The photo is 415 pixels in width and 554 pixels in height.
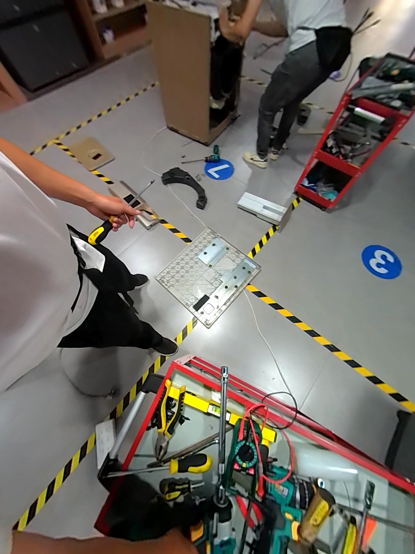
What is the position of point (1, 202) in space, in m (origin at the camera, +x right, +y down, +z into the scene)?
(-0.216, -0.078, 0.193)

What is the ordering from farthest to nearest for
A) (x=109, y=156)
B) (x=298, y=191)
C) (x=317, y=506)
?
(x=109, y=156), (x=298, y=191), (x=317, y=506)

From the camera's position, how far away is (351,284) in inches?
49.05

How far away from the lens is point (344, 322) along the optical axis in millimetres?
1217

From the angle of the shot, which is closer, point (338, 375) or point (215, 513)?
point (215, 513)

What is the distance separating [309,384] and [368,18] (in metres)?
1.92

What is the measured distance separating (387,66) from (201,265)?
5.194ft

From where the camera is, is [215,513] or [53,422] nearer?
[215,513]

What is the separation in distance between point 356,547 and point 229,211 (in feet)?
5.47

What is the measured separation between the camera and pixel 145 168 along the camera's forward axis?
5.646ft

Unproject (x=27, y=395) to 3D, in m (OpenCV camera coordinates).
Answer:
(-1.008, 0.664, 1.026)

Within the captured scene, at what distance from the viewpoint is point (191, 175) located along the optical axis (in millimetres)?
1676

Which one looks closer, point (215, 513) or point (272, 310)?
point (215, 513)

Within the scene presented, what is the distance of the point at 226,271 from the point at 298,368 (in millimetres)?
757

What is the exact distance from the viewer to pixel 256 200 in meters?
1.51

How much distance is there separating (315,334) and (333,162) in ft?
3.77

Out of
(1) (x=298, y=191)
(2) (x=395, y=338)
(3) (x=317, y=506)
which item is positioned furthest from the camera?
(1) (x=298, y=191)

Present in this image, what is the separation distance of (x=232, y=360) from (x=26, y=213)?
1174 mm

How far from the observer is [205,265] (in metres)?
1.37

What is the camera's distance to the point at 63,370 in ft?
3.59

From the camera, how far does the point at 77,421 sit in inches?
40.08

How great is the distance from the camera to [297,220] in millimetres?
1567

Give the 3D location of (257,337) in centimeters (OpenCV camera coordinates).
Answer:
(33.3, 40.2, 121.5)
